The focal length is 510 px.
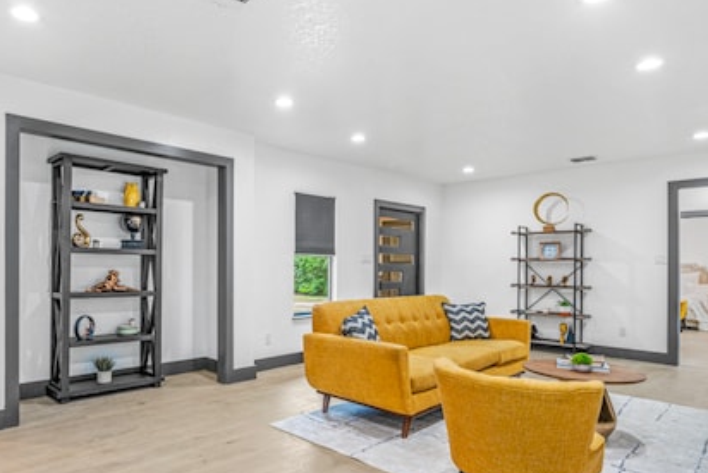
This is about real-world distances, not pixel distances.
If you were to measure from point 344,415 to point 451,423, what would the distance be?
1766 millimetres

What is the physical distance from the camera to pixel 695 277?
36.6ft

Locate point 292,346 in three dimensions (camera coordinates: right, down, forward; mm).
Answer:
(-788, 1378, 6269)

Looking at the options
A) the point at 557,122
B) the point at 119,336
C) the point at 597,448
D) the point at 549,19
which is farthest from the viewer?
the point at 557,122

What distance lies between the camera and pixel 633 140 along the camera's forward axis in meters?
6.20

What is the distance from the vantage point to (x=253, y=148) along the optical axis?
5597 mm

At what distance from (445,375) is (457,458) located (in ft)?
1.40

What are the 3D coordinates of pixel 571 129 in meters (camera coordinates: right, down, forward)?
(2.19, -1.09, 5.65)

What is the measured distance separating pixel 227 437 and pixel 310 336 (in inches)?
42.3

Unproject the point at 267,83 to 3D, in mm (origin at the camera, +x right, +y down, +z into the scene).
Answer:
(-698, -1200, 3948)

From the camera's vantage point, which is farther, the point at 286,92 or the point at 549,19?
the point at 286,92

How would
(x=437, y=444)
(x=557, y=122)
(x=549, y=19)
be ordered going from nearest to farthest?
(x=549, y=19), (x=437, y=444), (x=557, y=122)

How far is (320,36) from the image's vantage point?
3.18 meters

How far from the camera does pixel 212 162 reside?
5.09 metres

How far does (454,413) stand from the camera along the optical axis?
101 inches

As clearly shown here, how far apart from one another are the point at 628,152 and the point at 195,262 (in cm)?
546

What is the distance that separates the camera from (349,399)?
399cm

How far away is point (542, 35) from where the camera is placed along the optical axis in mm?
3296

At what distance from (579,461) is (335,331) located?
2.33 meters

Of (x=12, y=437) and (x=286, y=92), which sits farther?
(x=286, y=92)

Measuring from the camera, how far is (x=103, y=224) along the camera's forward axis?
478 centimetres

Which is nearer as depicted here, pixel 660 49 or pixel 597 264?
pixel 660 49

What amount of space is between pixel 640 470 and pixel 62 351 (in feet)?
14.3
